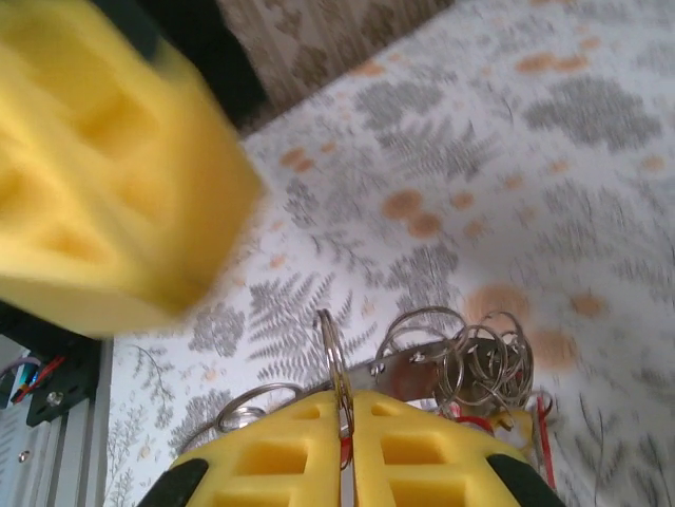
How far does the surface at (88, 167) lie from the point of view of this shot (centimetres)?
6.2
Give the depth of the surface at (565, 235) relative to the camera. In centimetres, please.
28.7
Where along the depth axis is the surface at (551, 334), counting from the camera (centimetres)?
24.5
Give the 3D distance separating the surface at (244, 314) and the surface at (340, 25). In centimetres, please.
56.0
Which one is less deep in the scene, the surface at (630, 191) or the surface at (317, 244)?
surface at (630, 191)
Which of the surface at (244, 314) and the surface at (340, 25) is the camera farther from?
surface at (340, 25)
